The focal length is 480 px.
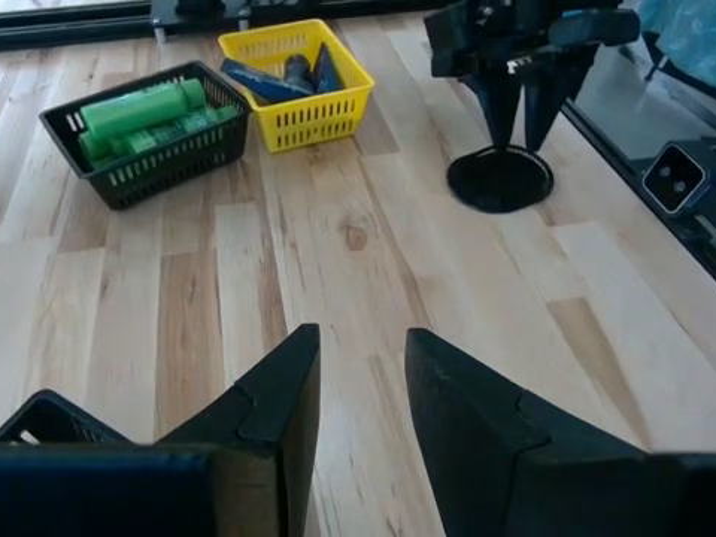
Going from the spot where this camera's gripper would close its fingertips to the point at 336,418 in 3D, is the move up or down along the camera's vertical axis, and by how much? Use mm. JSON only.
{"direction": "down", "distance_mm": 70}

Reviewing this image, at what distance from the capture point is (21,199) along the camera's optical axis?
402mm

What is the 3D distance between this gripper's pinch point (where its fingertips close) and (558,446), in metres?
0.055

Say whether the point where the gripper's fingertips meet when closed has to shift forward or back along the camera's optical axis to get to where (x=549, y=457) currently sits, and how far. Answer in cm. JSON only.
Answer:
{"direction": "back", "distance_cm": 5.3}

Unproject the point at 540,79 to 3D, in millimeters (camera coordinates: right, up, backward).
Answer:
(145, 151, -398)

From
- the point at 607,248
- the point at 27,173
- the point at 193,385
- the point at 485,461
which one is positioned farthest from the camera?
the point at 27,173

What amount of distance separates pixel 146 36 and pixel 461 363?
2.235 feet

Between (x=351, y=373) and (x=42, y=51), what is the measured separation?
23.16 inches

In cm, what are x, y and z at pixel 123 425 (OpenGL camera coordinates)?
(-14.1, -9.4, -27.8)

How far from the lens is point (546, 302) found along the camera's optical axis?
1.157 feet

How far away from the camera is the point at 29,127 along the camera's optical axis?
47.3 centimetres

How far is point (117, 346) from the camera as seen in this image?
1.025 feet

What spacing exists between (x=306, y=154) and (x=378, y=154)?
0.221 ft

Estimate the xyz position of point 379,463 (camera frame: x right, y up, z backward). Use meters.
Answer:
(0.012, -0.110, -0.273)

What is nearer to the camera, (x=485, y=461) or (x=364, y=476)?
(x=485, y=461)

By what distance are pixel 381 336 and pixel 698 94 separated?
243.9 cm

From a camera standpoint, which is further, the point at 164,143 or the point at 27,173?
the point at 27,173

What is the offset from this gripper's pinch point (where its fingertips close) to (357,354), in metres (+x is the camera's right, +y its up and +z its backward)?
(-0.003, -0.036, -0.208)

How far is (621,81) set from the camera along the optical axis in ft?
7.540

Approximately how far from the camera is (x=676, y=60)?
217.6 cm

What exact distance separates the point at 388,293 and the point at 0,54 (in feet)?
1.960

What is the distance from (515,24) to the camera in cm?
38.7

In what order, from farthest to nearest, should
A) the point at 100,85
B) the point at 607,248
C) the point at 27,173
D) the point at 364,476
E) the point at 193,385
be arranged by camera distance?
the point at 100,85
the point at 27,173
the point at 607,248
the point at 193,385
the point at 364,476

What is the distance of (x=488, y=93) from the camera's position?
44.1 cm

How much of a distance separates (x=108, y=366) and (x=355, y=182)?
248 millimetres

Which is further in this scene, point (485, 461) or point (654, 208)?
point (654, 208)

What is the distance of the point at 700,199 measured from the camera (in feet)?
1.252
